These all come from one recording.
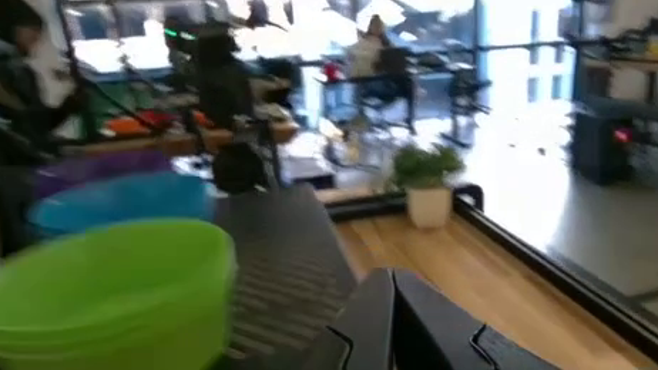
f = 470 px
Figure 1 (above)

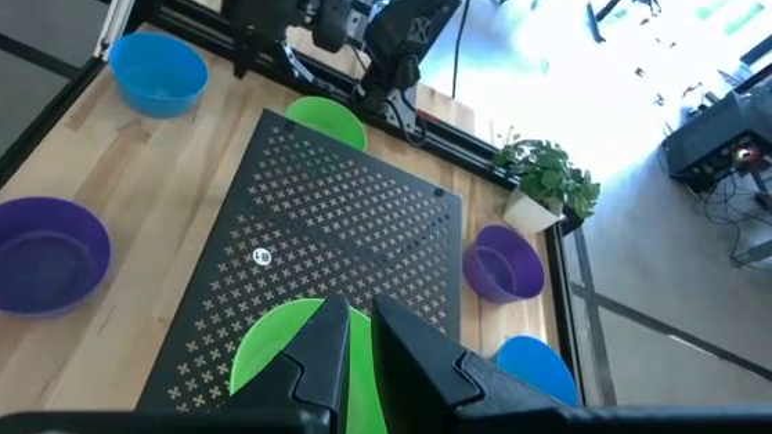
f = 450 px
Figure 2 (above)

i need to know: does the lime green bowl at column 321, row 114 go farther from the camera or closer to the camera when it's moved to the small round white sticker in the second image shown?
Closer

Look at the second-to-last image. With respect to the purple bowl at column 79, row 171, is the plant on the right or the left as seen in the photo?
Right

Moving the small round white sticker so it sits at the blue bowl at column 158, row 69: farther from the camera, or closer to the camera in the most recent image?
Farther

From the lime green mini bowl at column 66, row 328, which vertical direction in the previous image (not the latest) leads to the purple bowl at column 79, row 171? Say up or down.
Up

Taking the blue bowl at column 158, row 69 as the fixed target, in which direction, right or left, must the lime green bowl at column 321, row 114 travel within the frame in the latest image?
Left

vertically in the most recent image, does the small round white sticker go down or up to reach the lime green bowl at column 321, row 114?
Up

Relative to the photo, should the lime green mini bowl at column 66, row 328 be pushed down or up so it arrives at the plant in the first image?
Up

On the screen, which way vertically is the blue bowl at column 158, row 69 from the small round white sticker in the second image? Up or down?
Up

